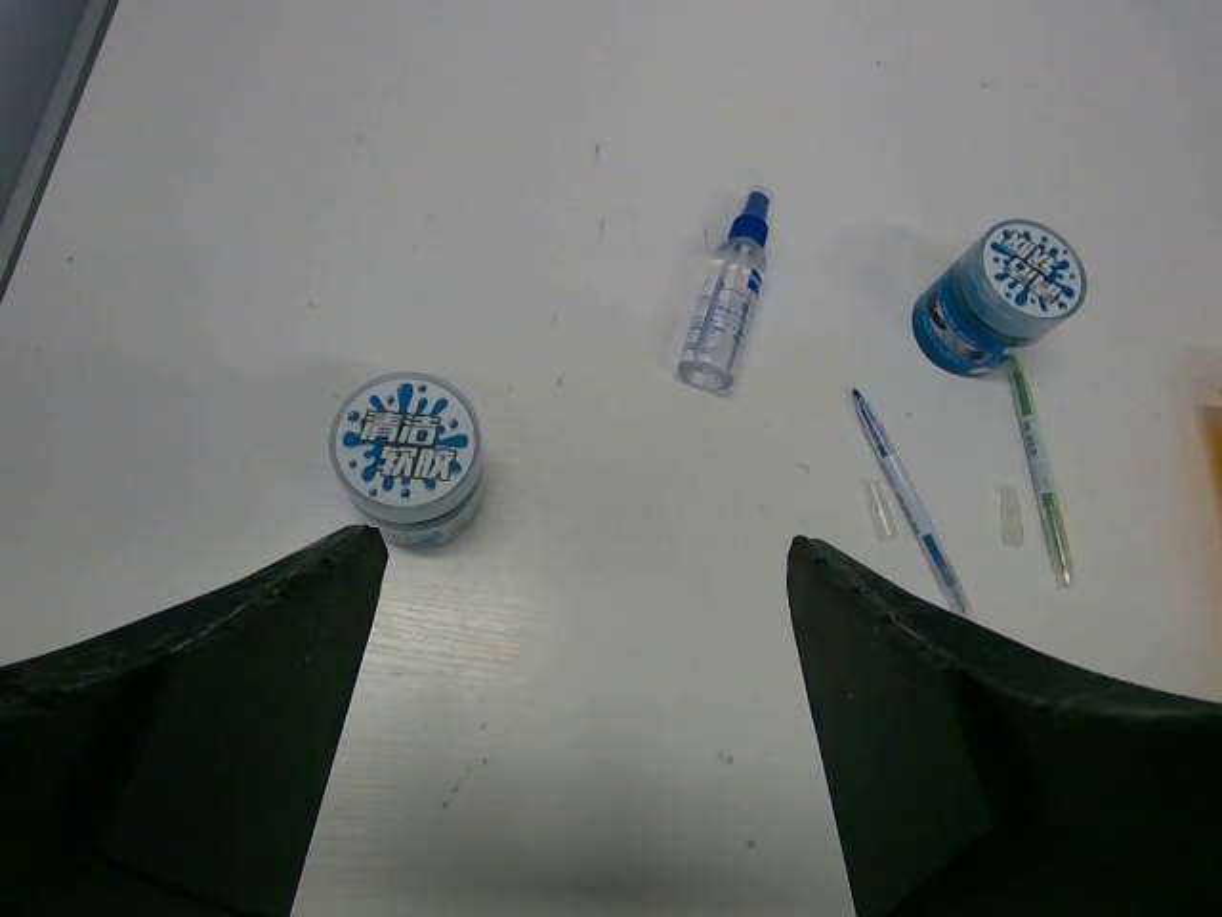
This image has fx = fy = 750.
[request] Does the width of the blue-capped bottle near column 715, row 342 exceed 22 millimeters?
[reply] Yes.
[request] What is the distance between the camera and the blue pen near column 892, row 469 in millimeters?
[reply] 424 millimeters.
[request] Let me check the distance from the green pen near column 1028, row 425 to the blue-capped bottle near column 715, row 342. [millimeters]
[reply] 203 millimeters.
